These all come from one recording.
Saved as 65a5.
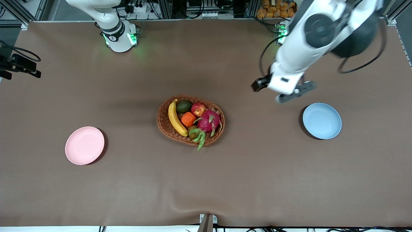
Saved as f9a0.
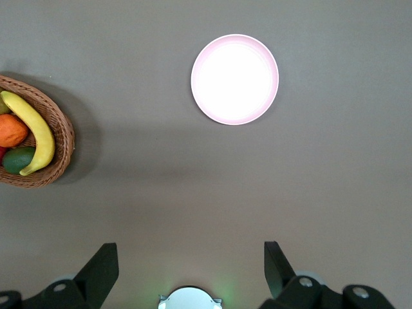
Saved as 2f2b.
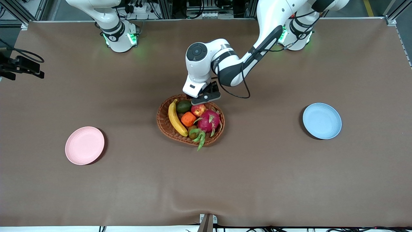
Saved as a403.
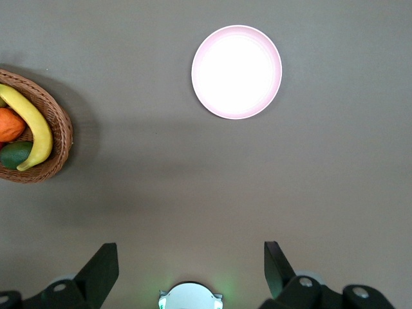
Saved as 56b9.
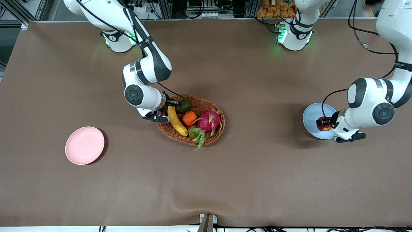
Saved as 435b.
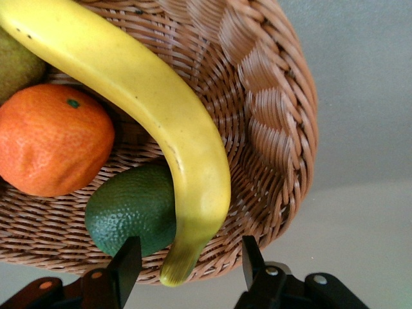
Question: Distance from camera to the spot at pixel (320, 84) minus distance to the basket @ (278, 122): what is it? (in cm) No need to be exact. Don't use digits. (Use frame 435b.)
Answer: Four centimetres

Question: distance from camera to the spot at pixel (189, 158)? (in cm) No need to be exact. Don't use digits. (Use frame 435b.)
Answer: Fourteen centimetres

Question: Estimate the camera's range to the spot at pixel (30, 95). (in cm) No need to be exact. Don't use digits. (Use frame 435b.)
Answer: Fifteen centimetres

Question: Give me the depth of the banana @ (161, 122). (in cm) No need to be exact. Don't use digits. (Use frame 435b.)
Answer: Fourteen centimetres

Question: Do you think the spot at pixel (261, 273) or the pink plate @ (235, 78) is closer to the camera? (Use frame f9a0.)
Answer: The pink plate @ (235, 78)

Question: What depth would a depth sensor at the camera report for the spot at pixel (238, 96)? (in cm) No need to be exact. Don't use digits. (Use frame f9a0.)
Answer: Fifty-seven centimetres

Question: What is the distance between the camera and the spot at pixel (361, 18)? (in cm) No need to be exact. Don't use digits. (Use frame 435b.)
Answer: Sixteen centimetres

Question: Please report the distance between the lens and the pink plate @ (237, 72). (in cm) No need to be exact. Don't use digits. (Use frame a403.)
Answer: Fifty-five centimetres

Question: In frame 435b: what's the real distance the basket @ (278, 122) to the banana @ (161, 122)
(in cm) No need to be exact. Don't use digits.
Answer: Six centimetres

